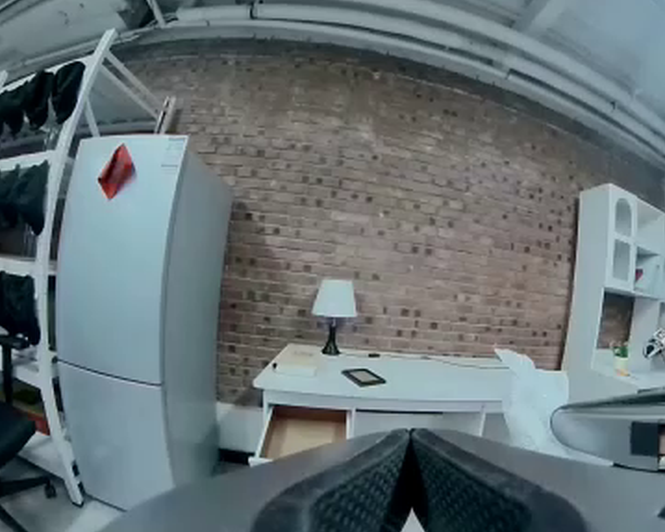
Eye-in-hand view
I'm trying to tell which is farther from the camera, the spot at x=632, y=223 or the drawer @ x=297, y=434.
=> spot at x=632, y=223
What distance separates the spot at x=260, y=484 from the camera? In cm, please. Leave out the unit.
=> 7
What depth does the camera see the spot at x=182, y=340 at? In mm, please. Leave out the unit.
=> 1078
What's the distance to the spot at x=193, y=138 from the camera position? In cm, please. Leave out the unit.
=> 156
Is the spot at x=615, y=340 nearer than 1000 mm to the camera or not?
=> No
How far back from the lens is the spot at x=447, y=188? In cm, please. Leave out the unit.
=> 151
